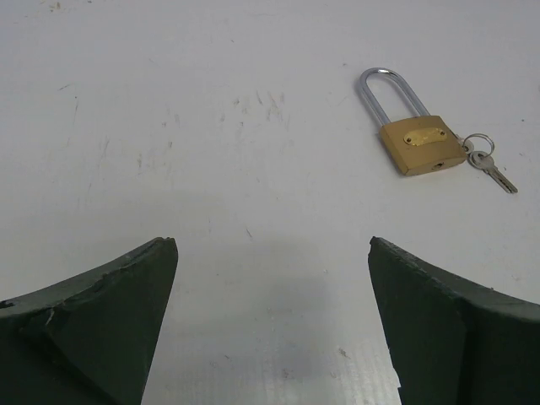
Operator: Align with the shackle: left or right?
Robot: right
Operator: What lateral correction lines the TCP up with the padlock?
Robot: right by 11.7 cm
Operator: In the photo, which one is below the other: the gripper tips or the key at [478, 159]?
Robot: the gripper tips
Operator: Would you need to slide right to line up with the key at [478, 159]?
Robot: yes
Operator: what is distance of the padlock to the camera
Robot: 25.7 cm
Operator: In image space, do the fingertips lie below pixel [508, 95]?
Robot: yes
